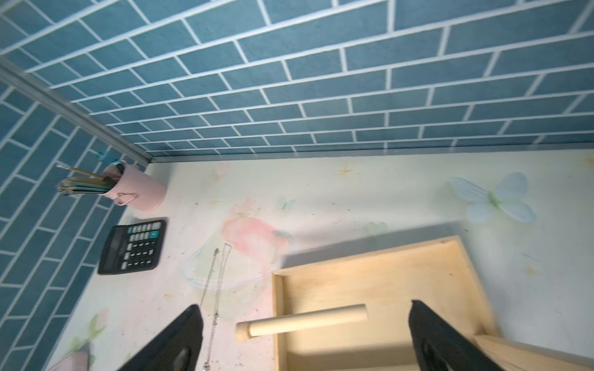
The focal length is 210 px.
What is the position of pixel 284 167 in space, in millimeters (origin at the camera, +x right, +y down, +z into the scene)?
(-36, -57, 515)

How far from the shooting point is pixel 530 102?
0.311m

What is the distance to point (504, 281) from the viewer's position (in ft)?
0.992

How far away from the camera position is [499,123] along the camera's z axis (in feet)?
1.167

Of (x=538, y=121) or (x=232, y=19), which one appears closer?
(x=232, y=19)

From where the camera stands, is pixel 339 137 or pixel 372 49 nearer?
pixel 372 49

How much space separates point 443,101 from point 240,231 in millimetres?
452

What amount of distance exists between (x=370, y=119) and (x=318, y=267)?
0.910 feet

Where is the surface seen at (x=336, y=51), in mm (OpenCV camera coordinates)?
(53, -192, 304)

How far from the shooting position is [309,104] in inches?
15.75

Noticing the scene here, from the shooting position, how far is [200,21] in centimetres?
30.2

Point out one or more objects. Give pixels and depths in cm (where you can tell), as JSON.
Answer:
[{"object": "necklace", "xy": [209, 276]}, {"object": "stand", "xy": [277, 309], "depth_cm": 36.1}, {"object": "black calculator", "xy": [133, 245], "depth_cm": 53.1}]

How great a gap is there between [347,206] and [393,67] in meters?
0.234

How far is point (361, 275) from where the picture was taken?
1.191 feet

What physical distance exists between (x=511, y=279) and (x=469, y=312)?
0.076 metres

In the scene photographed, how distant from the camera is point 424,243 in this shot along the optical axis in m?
0.323

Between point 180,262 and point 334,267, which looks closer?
point 334,267

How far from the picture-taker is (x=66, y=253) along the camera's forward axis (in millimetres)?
563
